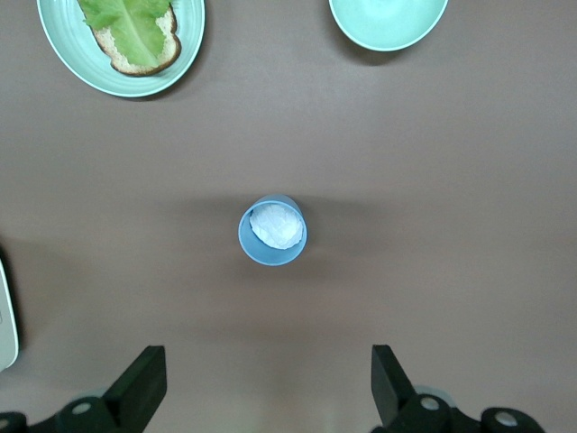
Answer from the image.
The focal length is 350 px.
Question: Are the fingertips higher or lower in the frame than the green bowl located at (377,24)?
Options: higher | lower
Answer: lower

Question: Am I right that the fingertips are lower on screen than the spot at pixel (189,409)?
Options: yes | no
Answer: no

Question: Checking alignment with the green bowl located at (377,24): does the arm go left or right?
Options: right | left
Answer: right

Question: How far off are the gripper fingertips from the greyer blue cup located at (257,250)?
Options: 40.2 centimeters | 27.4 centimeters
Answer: 27.4 centimeters

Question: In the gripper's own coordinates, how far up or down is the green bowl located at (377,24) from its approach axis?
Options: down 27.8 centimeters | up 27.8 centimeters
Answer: up 27.8 centimeters

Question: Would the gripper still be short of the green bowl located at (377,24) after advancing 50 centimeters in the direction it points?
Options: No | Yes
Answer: No

